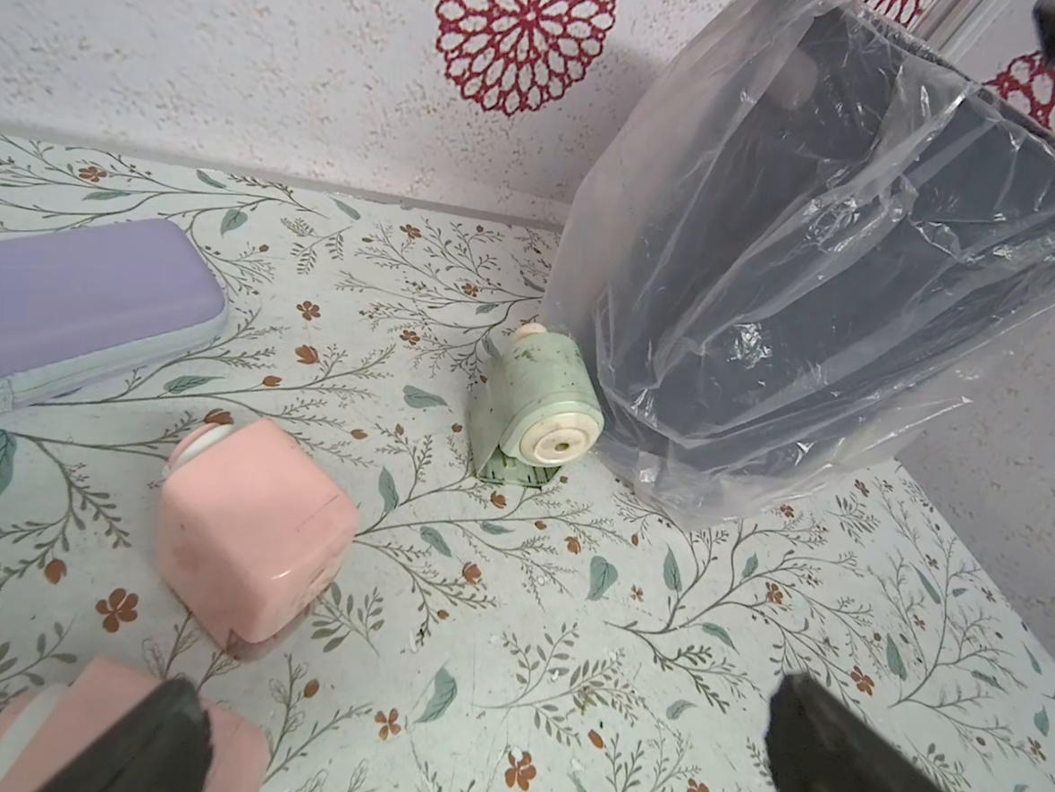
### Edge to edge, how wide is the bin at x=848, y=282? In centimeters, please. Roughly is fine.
24

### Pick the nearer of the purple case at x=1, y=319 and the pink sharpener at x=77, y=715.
pink sharpener

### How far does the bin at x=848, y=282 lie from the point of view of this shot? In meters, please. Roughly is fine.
0.30

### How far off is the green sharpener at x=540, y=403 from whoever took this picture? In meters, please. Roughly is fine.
0.34

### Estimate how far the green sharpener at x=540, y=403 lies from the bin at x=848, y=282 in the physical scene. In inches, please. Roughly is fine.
7

